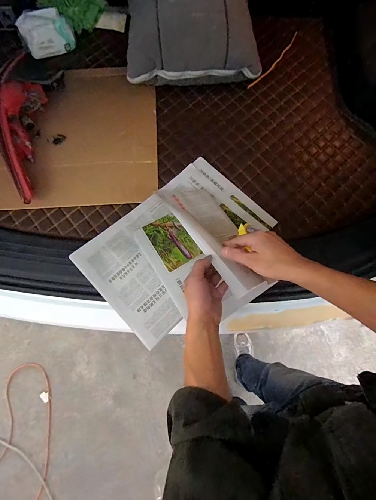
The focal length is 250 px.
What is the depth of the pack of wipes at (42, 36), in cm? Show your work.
Edge pixels: (21, 38), (72, 28)
Actual size ≈ 15.1 cm
Apparent size = √((72 - 21)² + (38 - 28)²) = 52 px
Distance = focal length · actual size / apparent size = 250 · 15.1 / 52 = 72.6 cm
